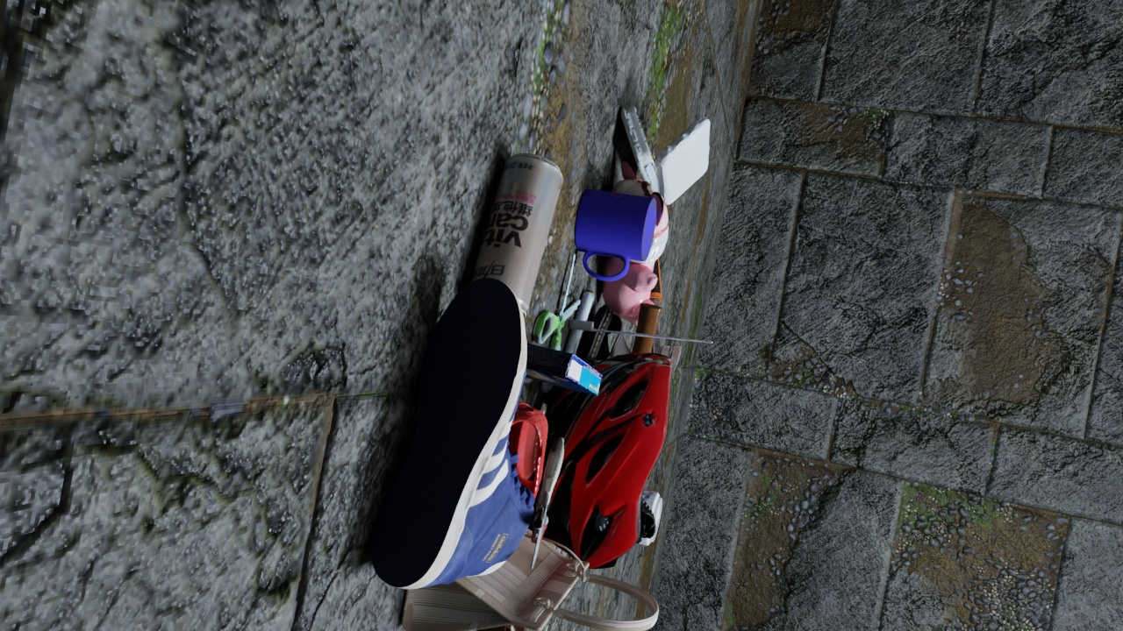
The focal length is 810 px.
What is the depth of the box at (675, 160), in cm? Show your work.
Edges: (621, 107), (672, 203)
True span across the line of sight ≈ 15.7 cm
Apparent span = √((672 - 621)² + (203 - 107)²) = 109 px
Distance = focal length × true span / apparent span = 810 × 15.7 / 109 = 116.7 cm
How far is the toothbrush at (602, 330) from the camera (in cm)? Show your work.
Edges: (566, 321), (710, 343)
True span across the line of sight ≈ 18.3 cm
Apparent span = √((710 - 566)² + (343 - 321)²) = 146 px
Distance = focal length × true span / apparent span = 810 × 18.3 / 146 = 101.5 cm
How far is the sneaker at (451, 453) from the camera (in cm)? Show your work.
Edges: (496, 279), (406, 588)
True span across the line of sight ≈ 25.3 cm
Apparent span = √((496 - 406)² + (588 - 279)²) = 322 px
Distance = focal length × true span / apparent span = 810 × 25.3 / 322 = 63.6 cm
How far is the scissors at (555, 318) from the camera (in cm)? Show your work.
Edges: (572, 251), (554, 350)
True span across the line of sight ≈ 12.1 cm
Apparent span = √((572 - 554)² + (350 - 251)²) = 101 px
Distance = focal length × true span / apparent span = 810 × 12.1 / 101 = 97.0 cm
